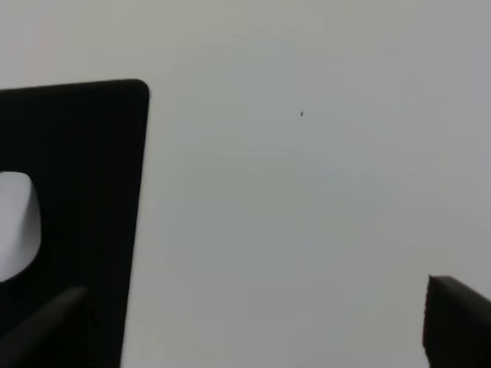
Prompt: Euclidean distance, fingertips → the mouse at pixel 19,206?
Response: about 0.333m

